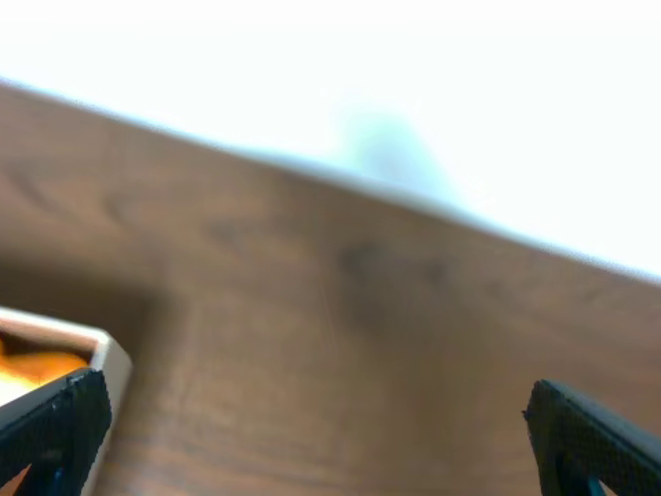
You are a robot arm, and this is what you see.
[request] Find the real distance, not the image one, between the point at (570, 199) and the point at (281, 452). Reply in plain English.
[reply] The segment joining the point at (570, 199) and the point at (281, 452) has a length of 376 millimetres.
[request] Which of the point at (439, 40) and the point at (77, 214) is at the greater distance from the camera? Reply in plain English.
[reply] Comparing the point at (77, 214) and the point at (439, 40), the more distant object is the point at (77, 214).
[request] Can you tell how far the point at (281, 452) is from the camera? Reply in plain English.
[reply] In this image, the depth of the point at (281, 452) is roughly 385 millimetres.
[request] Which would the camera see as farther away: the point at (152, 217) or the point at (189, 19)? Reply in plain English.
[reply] As for the point at (152, 217) and the point at (189, 19), the farther away is the point at (152, 217).
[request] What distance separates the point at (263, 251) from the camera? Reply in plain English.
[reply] The camera is separated from the point at (263, 251) by 461 millimetres.
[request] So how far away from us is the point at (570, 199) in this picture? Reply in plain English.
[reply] The point at (570, 199) is at a depth of 465 millimetres.
